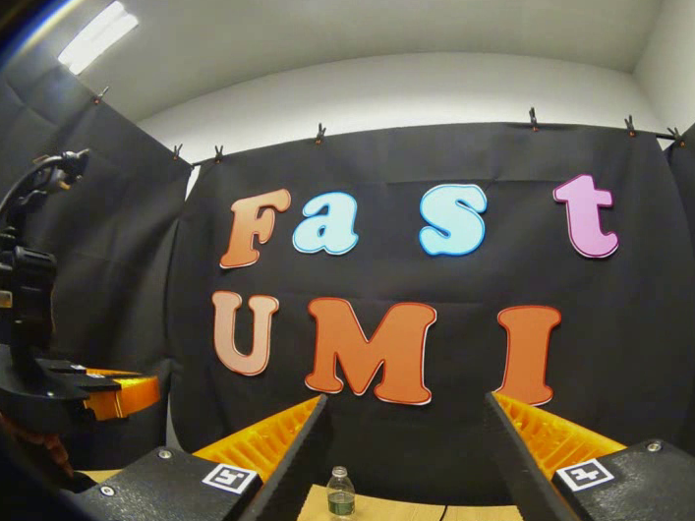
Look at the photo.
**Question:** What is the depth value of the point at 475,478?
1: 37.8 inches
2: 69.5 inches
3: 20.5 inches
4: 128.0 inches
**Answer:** 3

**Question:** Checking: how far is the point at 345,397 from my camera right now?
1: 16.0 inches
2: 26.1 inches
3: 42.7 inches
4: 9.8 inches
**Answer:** 2

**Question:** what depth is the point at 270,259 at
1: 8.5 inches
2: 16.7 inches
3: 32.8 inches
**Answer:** 3

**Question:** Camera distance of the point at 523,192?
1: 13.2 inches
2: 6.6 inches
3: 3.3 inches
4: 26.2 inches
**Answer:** 4

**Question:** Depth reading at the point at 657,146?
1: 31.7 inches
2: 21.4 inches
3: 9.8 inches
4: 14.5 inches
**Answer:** 2

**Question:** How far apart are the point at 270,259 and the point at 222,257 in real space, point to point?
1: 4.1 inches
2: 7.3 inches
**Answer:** 2

